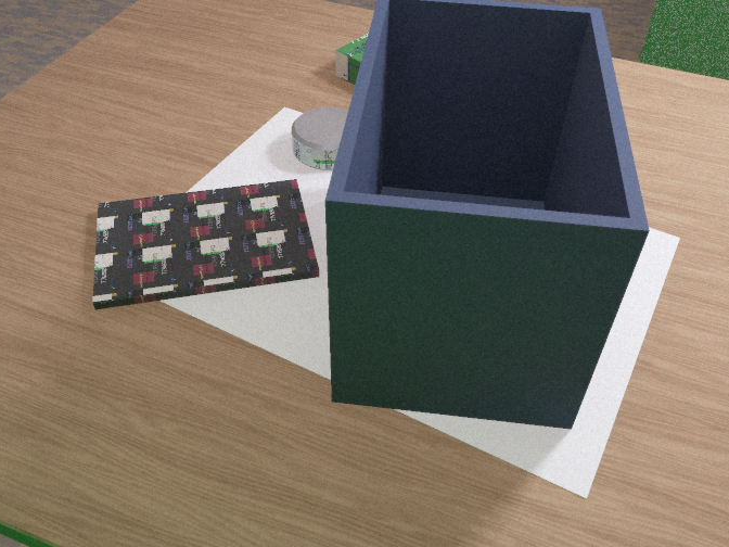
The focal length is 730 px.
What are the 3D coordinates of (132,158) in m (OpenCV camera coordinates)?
(-0.269, -0.133, 0.848)

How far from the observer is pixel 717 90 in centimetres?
97.2

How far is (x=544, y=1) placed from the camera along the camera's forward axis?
2722 millimetres

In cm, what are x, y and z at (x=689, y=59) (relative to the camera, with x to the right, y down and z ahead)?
(86.9, -57.3, 193.5)

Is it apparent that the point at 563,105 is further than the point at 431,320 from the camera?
Yes

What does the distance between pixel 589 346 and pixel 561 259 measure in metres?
0.090

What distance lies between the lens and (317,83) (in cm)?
97.1

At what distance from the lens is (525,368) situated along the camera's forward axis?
0.549m

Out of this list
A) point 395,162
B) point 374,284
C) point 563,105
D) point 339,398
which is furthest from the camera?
point 395,162

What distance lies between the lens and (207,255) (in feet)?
2.366

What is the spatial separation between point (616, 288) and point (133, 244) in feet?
1.551

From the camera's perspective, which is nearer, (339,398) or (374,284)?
(374,284)

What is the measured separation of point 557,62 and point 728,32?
1.456 m

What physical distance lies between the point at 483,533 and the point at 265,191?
42.8 centimetres

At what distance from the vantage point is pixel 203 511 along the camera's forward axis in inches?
21.43

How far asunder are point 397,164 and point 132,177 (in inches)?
11.81

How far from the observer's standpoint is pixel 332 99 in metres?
0.943

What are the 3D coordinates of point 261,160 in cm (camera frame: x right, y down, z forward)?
(-11.9, -13.2, 84.8)

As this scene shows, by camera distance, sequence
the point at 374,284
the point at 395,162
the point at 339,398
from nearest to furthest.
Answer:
the point at 374,284
the point at 339,398
the point at 395,162

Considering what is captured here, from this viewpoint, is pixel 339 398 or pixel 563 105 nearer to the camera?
pixel 339 398

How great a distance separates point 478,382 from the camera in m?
0.568

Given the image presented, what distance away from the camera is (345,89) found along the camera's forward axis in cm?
96.0

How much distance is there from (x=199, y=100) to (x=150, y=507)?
0.560 m
